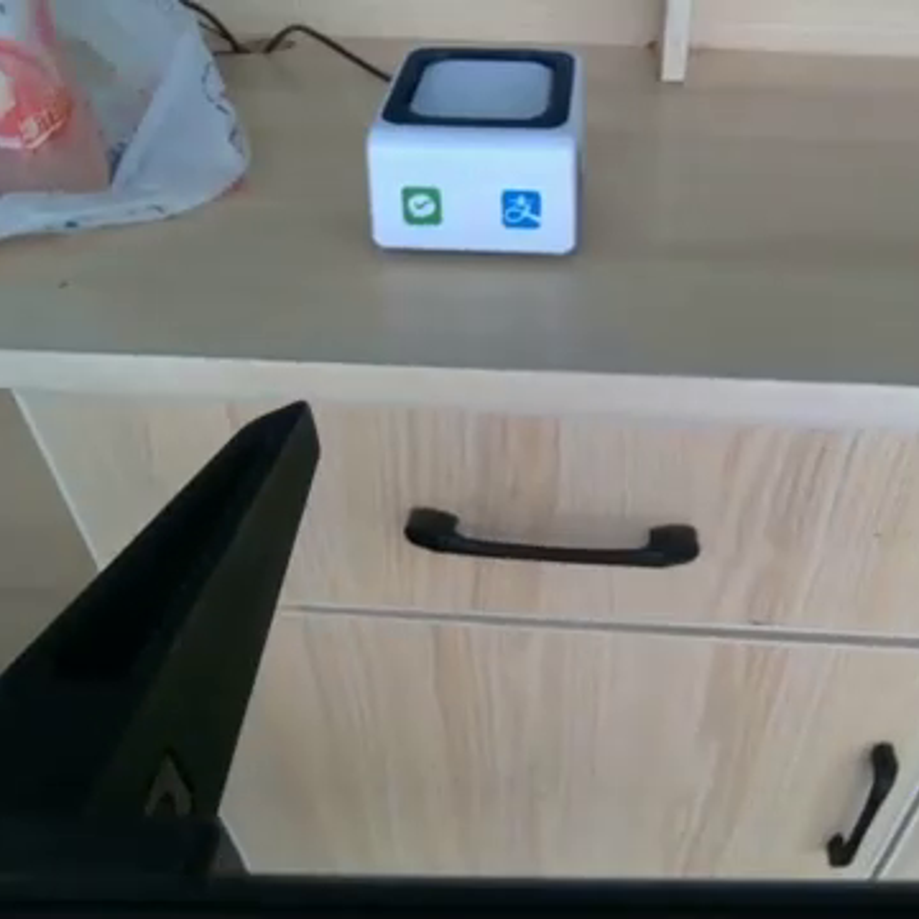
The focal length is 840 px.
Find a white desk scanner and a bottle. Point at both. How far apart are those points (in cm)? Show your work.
White desk scanner: at (476, 128), depth ≈ 36.0 cm
Bottle: at (29, 141), depth ≈ 38.5 cm
Difference across the image ≈ 21.1 cm
Depth difference = 38.5 - 36.0 = 2.5 cm
Total distance = √(difference across the image² + depth difference²) = √(21.1² + 2.5²) = 21.2 cm
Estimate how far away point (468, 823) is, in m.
0.569
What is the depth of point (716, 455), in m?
0.339
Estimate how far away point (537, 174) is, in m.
0.362
